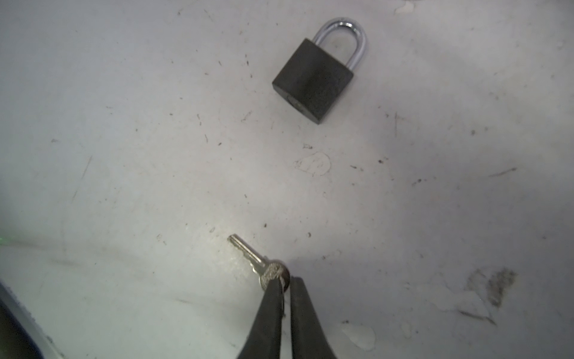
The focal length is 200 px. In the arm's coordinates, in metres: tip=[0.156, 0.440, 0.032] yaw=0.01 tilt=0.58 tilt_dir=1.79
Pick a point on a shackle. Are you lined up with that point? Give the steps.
Shackle: at (345, 23)
Going straight down, the gripper lands at: (284, 278)
Error right in the picture ~ 0.036 m
Error up in the picture ~ 0.129 m
Picture right, in the arm's axes = (cos(yaw), sin(yaw)) = (cos(0.01), sin(0.01)) = (1.000, 0.010)
Picture up, in the arm's axes = (-sin(yaw), cos(yaw)) = (-0.010, 1.000)
Move = error right * picture right + error up * picture up = 0.036 * (1.000, 0.010) + 0.129 * (-0.010, 1.000) = (0.035, 0.129) m
Goal = tip + move = (0.156, 0.440) + (0.035, 0.129) = (0.191, 0.569) m
Distance to move = sqrt(0.035**2 + 0.129**2) = 0.134 m
Lined up (within 0.02 m)? 0.134 >= 0.02, so no
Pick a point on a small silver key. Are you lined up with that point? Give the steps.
Small silver key: at (272, 269)
Going straight down, the gripper lands at: (284, 278)
Error right in the picture ~ -0.006 m
Error up in the picture ~ 0.004 m
Picture right, in the arm's axes = (cos(yaw), sin(yaw)) = (cos(0.01), sin(0.01)) = (1.000, 0.010)
Picture up, in the arm's axes = (-sin(yaw), cos(yaw)) = (-0.010, 1.000)
Move = error right * picture right + error up * picture up = -0.006 * (1.000, 0.010) + 0.004 * (-0.010, 1.000) = (-0.006, 0.004) m
Goal = tip + move = (0.156, 0.440) + (-0.006, 0.004) = (0.150, 0.444) m
Distance to move = sqrt((-0.006)**2 + 0.004**2) = 0.007 m
Lined up (within 0.02 m)? 0.007 < 0.02, so yes
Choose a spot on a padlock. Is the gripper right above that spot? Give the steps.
Padlock: at (311, 80)
Going straight down, the gripper lands at: (284, 278)
Error right in the picture ~ 0.017 m
Error up in the picture ~ 0.094 m
Picture right, in the arm's axes = (cos(yaw), sin(yaw)) = (cos(0.01), sin(0.01)) = (1.000, 0.010)
Picture up, in the arm's axes = (-sin(yaw), cos(yaw)) = (-0.010, 1.000)
Move = error right * picture right + error up * picture up = 0.017 * (1.000, 0.010) + 0.094 * (-0.010, 1.000) = (0.016, 0.094) m
Goal = tip + move = (0.156, 0.440) + (0.016, 0.094) = (0.172, 0.534) m
Distance to move = sqrt(0.016**2 + 0.094**2) = 0.095 m
Lined up (within 0.02 m)? 0.095 >= 0.02, so no
